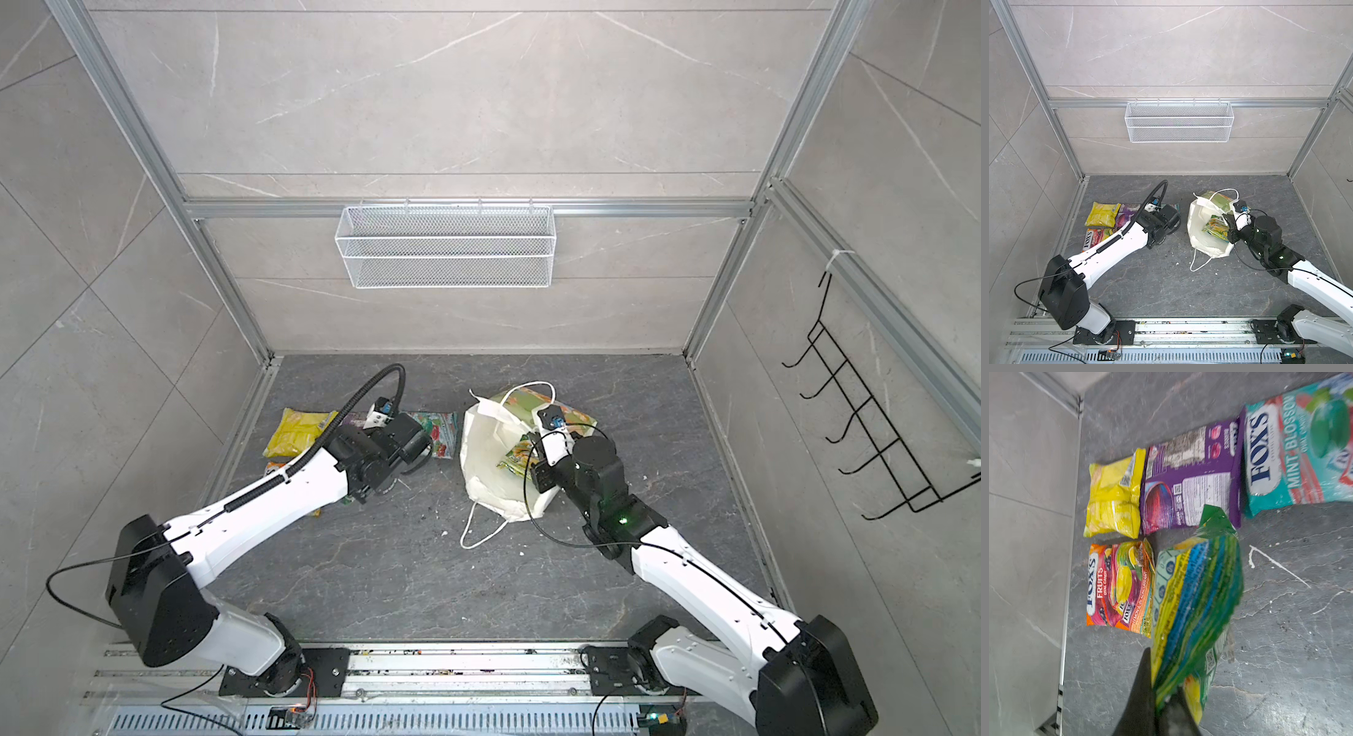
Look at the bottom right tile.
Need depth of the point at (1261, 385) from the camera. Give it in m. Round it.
0.26 m
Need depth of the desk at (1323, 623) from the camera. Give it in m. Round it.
0.21 m
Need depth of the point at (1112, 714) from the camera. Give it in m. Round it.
0.33 m
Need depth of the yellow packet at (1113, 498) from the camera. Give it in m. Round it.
0.30 m
